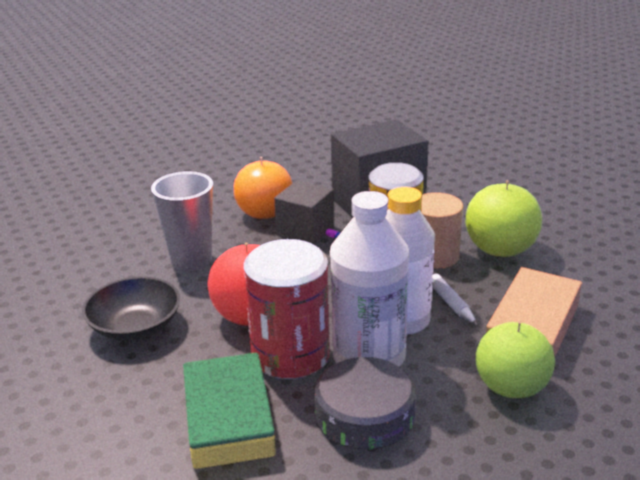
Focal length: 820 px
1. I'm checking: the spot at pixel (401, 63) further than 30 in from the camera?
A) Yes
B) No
A
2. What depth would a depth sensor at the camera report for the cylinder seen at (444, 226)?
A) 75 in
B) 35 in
B
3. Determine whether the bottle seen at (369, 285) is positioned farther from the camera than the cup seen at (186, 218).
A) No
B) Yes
A
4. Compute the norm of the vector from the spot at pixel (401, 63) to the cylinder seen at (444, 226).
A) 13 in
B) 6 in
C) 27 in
C
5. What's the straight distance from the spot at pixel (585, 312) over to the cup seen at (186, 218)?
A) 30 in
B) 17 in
B
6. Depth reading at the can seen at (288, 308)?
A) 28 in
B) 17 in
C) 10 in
A
